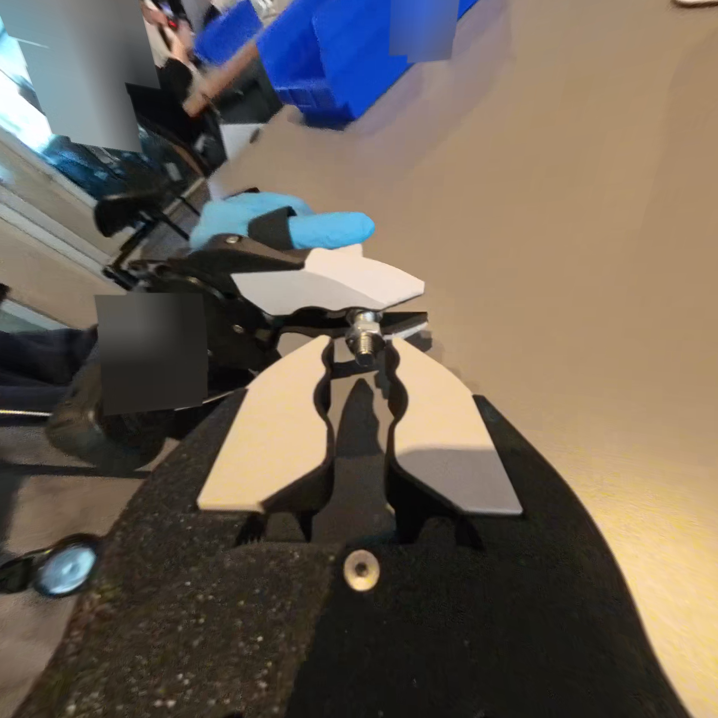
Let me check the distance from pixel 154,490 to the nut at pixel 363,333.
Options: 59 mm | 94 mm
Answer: 94 mm
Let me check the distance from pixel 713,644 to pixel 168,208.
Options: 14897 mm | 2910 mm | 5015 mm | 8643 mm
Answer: 5015 mm
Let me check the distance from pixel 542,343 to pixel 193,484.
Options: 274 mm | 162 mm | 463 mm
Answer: 162 mm
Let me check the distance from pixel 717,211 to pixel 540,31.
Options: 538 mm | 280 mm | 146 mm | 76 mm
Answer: 280 mm
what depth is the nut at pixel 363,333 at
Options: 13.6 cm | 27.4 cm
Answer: 13.6 cm
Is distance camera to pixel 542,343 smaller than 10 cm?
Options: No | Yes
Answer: No
